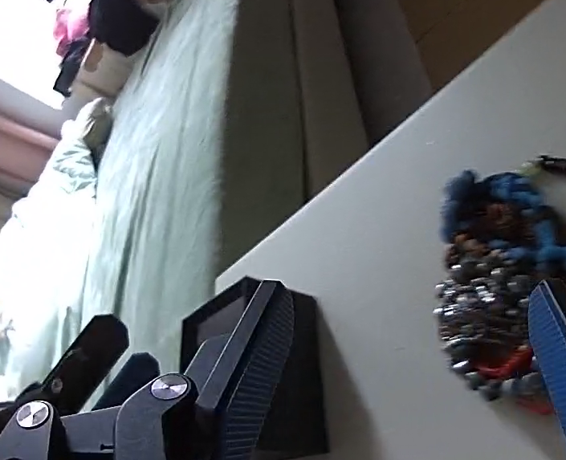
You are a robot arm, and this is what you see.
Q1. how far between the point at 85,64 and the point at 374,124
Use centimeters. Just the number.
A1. 136.9

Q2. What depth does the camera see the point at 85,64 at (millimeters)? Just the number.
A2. 1876

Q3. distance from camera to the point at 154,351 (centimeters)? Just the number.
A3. 60.0

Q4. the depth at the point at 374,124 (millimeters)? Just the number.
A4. 1116

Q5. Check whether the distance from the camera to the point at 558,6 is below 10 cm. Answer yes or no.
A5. No

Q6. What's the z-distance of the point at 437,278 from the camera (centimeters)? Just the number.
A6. 26.2

